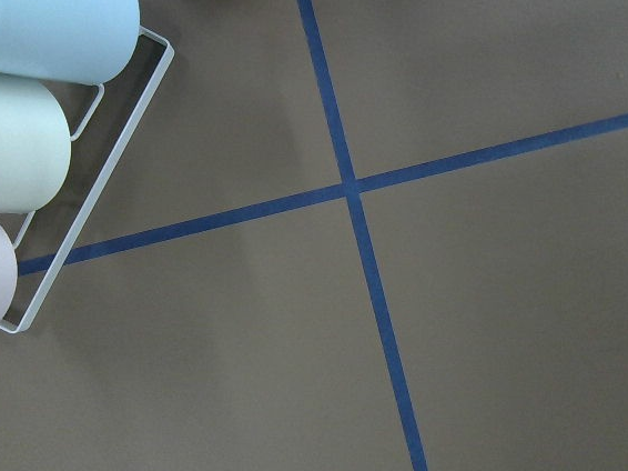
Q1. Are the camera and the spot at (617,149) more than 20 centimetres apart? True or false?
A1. True.

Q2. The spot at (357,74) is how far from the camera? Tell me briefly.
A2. 37.4 centimetres or so.

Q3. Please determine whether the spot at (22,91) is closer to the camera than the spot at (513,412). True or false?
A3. True.

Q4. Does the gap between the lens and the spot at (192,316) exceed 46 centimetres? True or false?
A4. False.

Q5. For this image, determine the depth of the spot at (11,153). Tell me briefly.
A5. Around 25.3 centimetres.

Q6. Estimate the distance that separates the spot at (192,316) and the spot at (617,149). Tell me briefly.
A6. Straight line: 32.7 centimetres.

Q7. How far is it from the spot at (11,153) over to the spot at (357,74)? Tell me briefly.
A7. 23.1 centimetres

